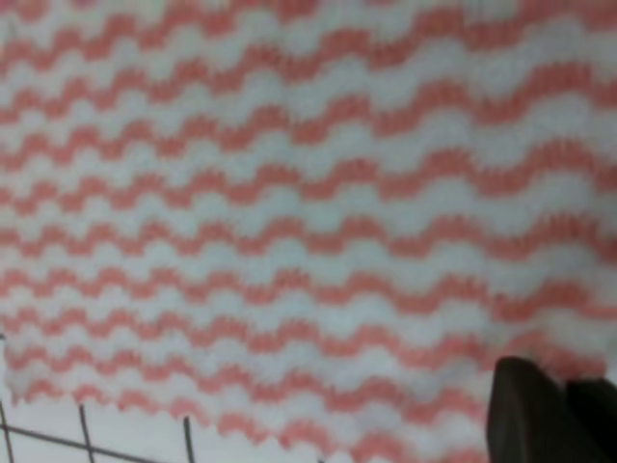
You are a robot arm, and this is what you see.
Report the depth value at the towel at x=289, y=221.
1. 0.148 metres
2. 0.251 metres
1
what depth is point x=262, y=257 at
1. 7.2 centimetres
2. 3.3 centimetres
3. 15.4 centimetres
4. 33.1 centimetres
3
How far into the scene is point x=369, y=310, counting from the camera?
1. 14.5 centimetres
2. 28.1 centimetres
1
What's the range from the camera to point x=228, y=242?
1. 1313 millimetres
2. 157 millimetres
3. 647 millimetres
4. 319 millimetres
2
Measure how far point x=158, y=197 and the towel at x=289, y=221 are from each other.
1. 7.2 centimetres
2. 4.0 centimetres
2
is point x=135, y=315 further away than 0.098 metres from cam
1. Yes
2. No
1
